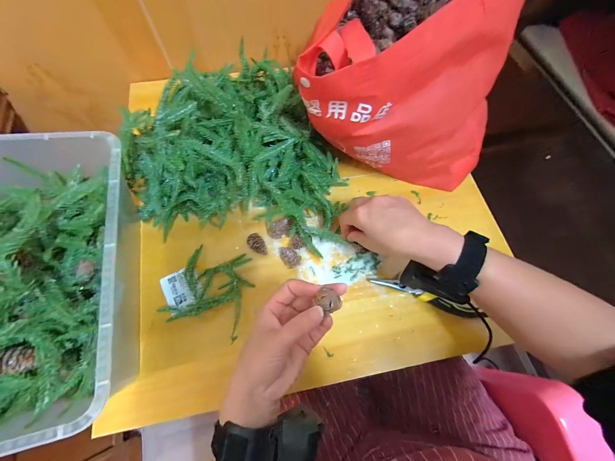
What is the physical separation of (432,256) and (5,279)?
1.222 feet

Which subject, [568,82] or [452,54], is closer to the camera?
[452,54]

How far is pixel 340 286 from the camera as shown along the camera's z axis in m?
0.27

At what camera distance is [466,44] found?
322mm

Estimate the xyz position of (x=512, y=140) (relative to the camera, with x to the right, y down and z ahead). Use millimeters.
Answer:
(500, -220, 651)

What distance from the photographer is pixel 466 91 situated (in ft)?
1.18

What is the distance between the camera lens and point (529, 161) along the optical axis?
2.045 feet

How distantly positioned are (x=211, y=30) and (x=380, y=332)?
2.016 feet

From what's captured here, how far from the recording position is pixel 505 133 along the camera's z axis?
66.5 centimetres

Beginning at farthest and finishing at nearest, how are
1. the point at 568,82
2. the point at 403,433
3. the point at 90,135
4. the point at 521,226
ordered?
the point at 521,226 > the point at 568,82 > the point at 403,433 > the point at 90,135

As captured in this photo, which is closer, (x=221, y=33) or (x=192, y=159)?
(x=192, y=159)

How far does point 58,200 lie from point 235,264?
204mm

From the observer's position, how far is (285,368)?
0.840 ft

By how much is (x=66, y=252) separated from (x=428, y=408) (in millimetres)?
478

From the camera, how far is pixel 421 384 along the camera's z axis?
14.73 inches

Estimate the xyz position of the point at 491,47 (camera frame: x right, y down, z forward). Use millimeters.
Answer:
(237, -237, 345)

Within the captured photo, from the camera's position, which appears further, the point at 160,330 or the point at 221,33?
the point at 221,33

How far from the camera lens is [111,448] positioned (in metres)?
0.60

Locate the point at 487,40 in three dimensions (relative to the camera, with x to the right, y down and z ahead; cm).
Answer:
(22.5, -23.8, 33.4)

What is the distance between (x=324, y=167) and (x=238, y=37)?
34.7 centimetres

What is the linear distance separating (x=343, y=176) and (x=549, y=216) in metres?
0.51

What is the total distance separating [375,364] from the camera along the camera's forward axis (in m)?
0.35

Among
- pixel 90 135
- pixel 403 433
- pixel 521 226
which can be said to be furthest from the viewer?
pixel 521 226
